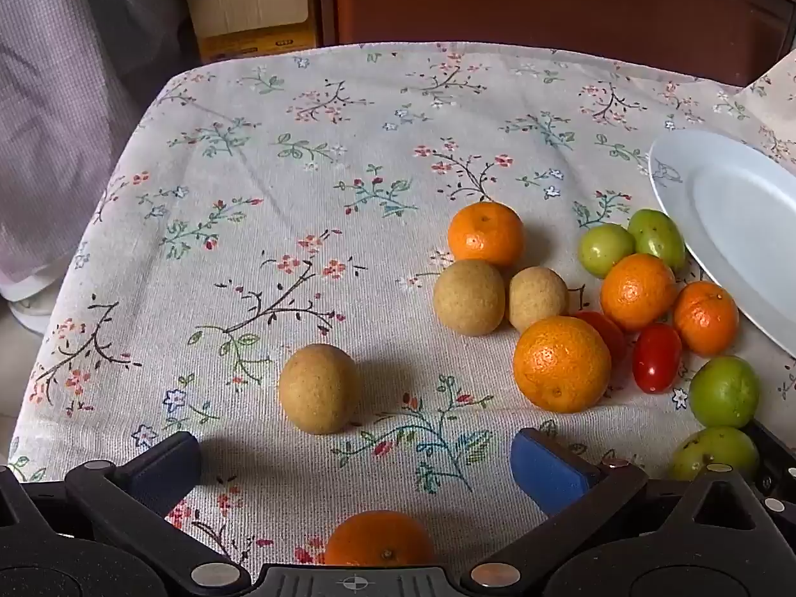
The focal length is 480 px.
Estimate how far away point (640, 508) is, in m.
0.08
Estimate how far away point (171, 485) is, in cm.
11.8
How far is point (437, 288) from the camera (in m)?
0.17
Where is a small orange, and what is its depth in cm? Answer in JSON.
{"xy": [380, 539], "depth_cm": 11.2}
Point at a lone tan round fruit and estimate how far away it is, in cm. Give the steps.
Pixel: (319, 389)
Endpoints: (319, 344), (319, 435)
Span in pixels = 435 - 344 = 91 px
Physical span ~ 2.9 cm
Depth = focal length * physical span / span in pixels = 480 * 2.9 / 91 = 15.3 cm
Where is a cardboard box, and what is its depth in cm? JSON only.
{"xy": [247, 0], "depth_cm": 38.7}
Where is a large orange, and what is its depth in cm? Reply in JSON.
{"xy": [562, 363], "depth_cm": 14.2}
